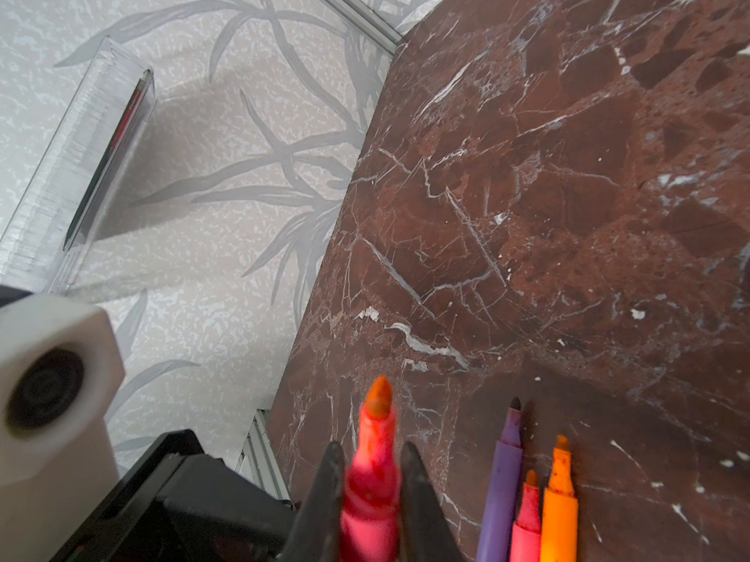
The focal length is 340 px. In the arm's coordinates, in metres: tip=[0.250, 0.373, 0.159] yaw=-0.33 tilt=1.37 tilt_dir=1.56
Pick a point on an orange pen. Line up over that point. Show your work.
Orange pen: pixel (560, 506)
Where the gripper would land: (362, 457)
Offset right in the image ≈ -0.026 m (measured parallel to the ground, though from here the point appears right of the landing spot)
Offset up in the image ≈ 0.002 m
Image right, in the arm's axes = (cos(yaw), sin(yaw)) = (cos(-0.33), sin(-0.33)) = (0.946, -0.324)
Image up, in the arm's axes = (-sin(yaw), cos(yaw)) = (0.324, 0.946)
Move = offset right × image right + offset up × image up = -0.026 × (0.946, -0.324) + 0.002 × (0.324, 0.946) = (-0.024, 0.010) m
Target = tip + move = (0.250, 0.373) + (-0.024, 0.010) = (0.226, 0.383) m
Distance to move = √((-0.024)² + 0.010²) = 0.026 m
Lined up before moving (within 0.02 m)? 0.026 ≥ 0.02, so no
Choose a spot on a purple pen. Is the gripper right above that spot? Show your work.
Purple pen: pixel (507, 458)
Where the gripper would land: (362, 457)
Offset right in the image ≈ -0.049 m (measured parallel to the ground, though from here the point appears right of the landing spot)
Offset up in the image ≈ 0.026 m
Image right, in the arm's axes = (cos(yaw), sin(yaw)) = (cos(-0.33), sin(-0.33)) = (0.946, -0.324)
Image up, in the arm's axes = (-sin(yaw), cos(yaw)) = (0.324, 0.946)
Move = offset right × image right + offset up × image up = -0.049 × (0.946, -0.324) + 0.026 × (0.324, 0.946) = (-0.038, 0.040) m
Target = tip + move = (0.250, 0.373) + (-0.038, 0.040) = (0.212, 0.413) m
Distance to move = √((-0.038)² + 0.040²) = 0.055 m
Lined up (within 0.02 m)? 0.055 ≥ 0.02, so no
